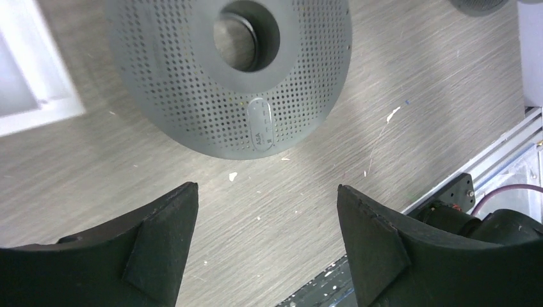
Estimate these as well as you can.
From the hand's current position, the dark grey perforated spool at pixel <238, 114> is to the left.
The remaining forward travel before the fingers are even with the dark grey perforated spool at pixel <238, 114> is 8.8 centimetres.
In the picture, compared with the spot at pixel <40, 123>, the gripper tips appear lower.
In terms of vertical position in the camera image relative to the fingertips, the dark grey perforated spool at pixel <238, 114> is further up.
